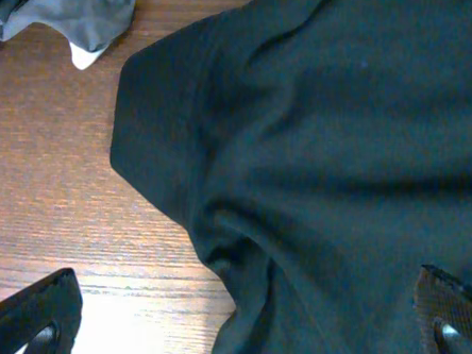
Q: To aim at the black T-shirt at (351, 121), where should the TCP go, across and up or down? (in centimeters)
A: 6 cm to the right; 1 cm up
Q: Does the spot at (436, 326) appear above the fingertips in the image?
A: no
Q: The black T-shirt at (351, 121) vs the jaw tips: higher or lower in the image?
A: higher
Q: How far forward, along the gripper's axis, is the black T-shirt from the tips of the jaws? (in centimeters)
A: 12 cm
